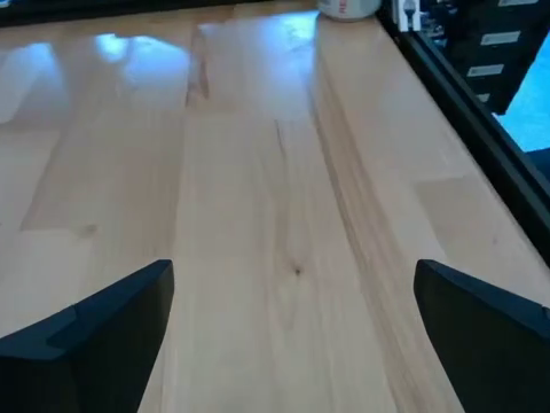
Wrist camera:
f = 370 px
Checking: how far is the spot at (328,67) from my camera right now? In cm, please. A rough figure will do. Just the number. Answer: 31
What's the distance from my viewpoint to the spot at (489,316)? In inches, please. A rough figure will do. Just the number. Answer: 3
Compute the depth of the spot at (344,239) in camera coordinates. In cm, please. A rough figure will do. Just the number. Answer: 20
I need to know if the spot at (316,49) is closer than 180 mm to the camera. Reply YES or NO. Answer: NO
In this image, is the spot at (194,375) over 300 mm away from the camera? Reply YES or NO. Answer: NO
